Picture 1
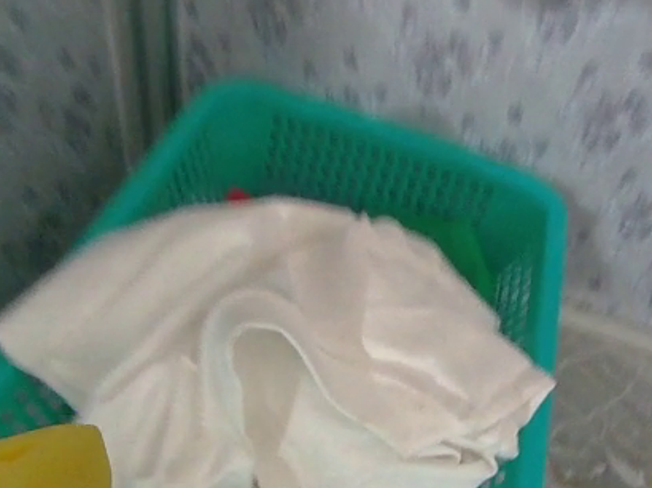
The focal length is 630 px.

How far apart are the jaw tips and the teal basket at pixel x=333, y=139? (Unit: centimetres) Around 36.5 cm to the teal basket at pixel x=333, y=139.
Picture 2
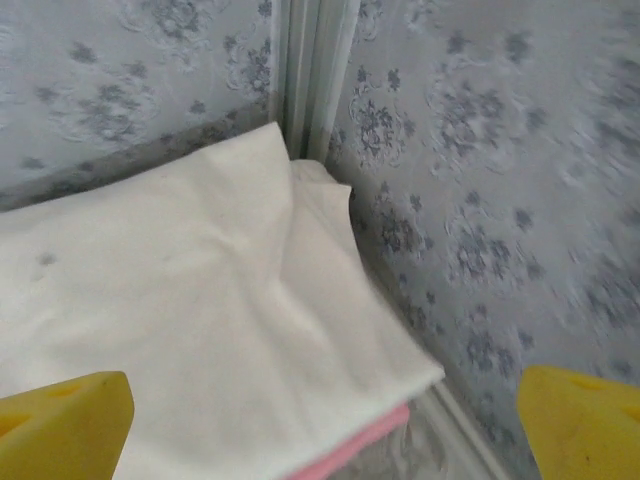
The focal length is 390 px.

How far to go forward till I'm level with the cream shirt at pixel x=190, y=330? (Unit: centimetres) Something like 11.4 cm.
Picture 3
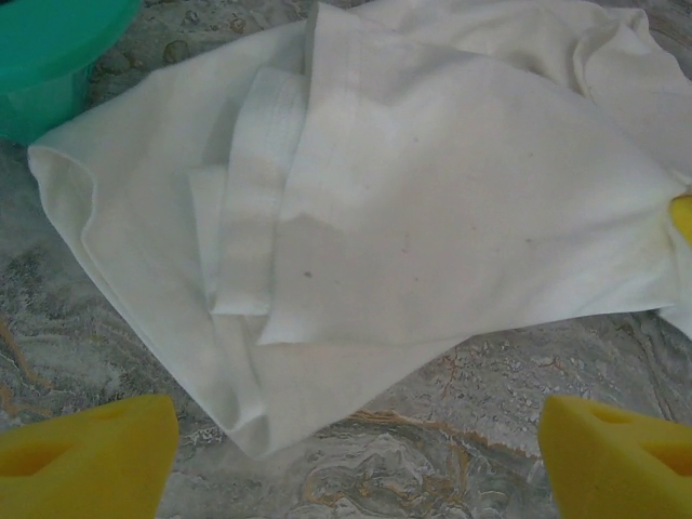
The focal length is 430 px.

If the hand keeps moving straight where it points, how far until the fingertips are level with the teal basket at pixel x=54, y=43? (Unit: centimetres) The teal basket at pixel x=54, y=43: 1.5 cm.
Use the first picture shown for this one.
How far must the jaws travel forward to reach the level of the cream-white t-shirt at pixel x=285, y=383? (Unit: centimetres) About 14.3 cm, forward only.
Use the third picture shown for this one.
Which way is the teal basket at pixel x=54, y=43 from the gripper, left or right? Left for the teal basket at pixel x=54, y=43.
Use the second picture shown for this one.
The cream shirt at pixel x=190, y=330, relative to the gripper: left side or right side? Hmm, left.
